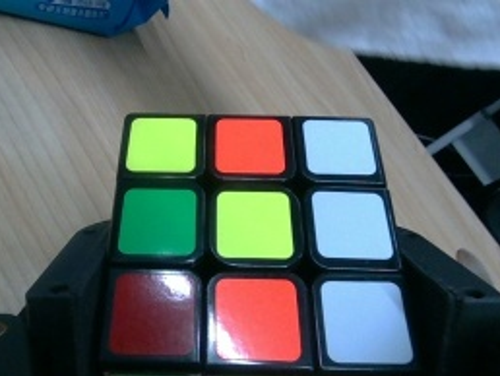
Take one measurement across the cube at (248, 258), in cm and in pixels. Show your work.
Actual span: about 4.9 cm
Endpoints: (109, 258), (400, 258)
Span in pixels = 400 - 109 = 291 px
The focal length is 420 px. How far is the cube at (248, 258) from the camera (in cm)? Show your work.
Depth = focal length * actual span / span in pixels = 420 * 4.9 / 291 = 7.1 cm
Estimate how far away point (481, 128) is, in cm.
142.8
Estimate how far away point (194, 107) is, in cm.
24.7
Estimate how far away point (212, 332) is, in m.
0.065
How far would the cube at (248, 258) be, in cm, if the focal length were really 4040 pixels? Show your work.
Depth = focal length * actual span / span in pixels = 4040 * 4.9 / 291 = 68.0 cm
